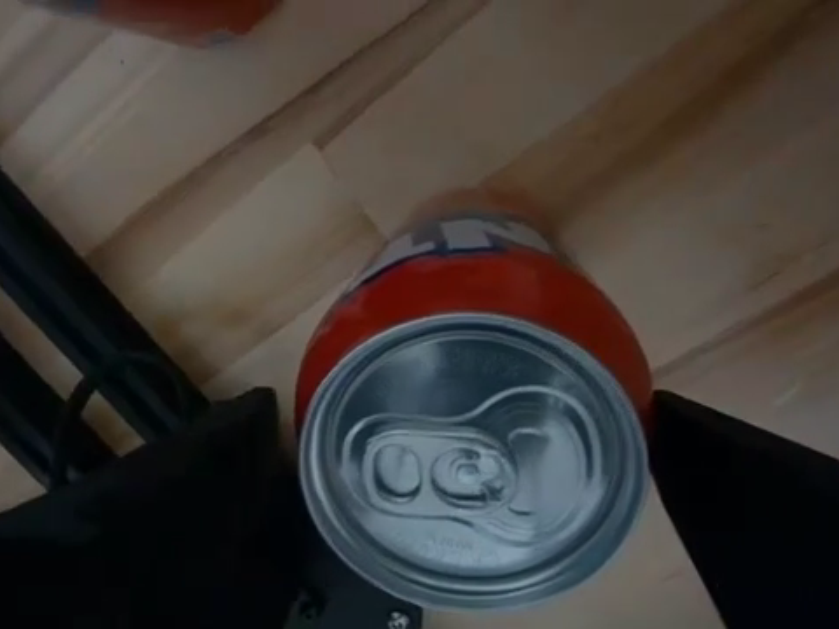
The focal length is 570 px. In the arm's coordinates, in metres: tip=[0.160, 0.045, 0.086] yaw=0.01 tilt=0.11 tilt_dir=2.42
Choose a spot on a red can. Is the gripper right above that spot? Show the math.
Red can: at (474, 411)
Where the gripper would land: (465, 418)
Offset right in the picture ≈ 0.001 m
Offset up in the picture ≈ 0.009 m
Picture right, in the arm's axes = (cos(yaw), sin(yaw)) = (cos(0.01), sin(0.01)) = (1.000, 0.010)
Picture up, in the arm's axes = (-sin(yaw), cos(yaw)) = (-0.010, 1.000)
Move = offset right × picture right + offset up × picture up = 0.001 × (1.000, 0.010) + 0.009 × (-0.010, 1.000) = (0.001, 0.009) m
Target = tip + move = (0.160, 0.045) + (0.001, 0.009) = (0.161, 0.054) m
Length of the move = √(0.001² + 0.009²) = 0.009 m
Lined up (within 0.02 m)? 0.009 < 0.02, so yes
